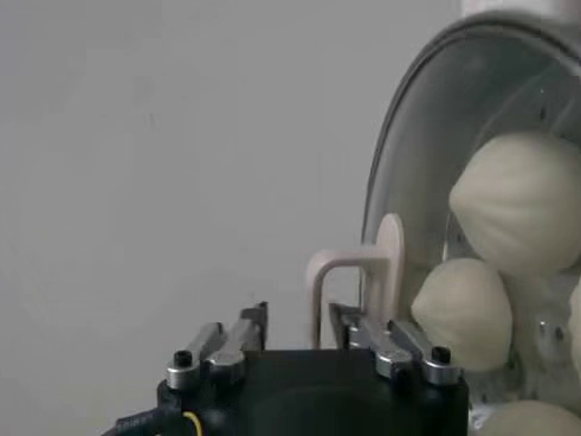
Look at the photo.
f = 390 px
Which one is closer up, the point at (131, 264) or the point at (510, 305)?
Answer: the point at (510, 305)
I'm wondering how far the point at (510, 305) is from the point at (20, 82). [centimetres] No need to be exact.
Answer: 59 cm
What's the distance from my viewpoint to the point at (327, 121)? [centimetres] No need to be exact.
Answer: 50 cm
